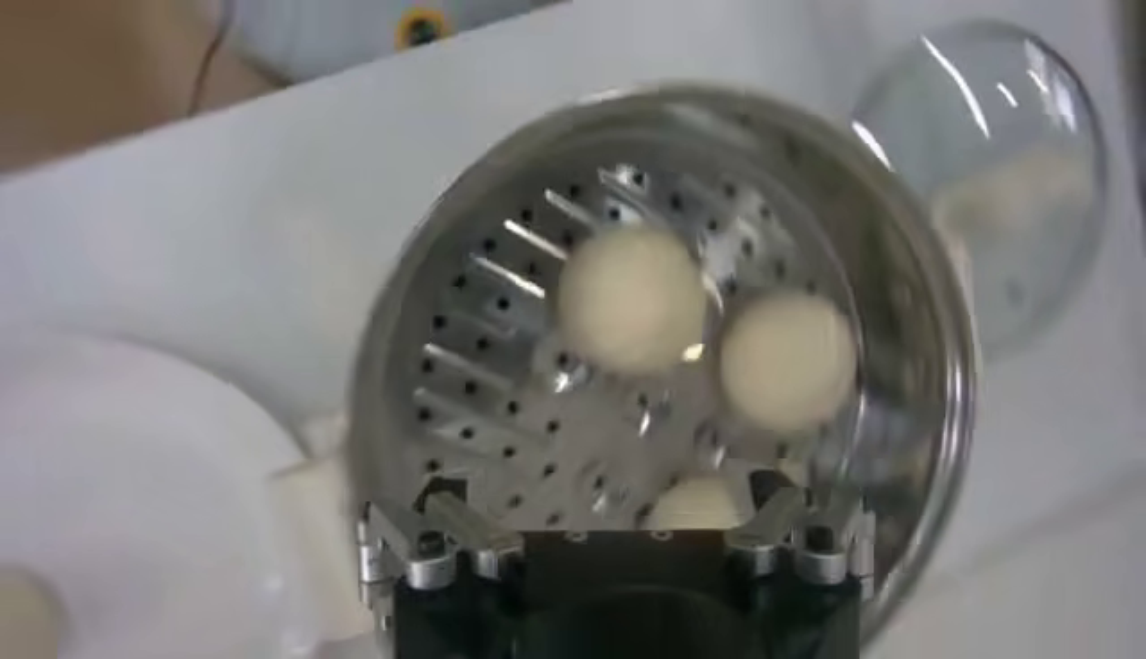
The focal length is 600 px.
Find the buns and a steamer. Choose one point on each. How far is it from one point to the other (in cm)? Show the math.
Buns: at (631, 296), depth ≈ 28.1 cm
Steamer: at (933, 360), depth ≈ 30.6 cm
Gap across the image ≈ 16.2 cm
Depth gap = 30.6 - 28.1 = 2.5 cm
Total distance = √(gap across the image² + depth gap²) = √(16.2² + 2.5²) = 16.4 cm
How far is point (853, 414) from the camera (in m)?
0.37
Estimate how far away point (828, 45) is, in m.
0.49
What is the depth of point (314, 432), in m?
0.42
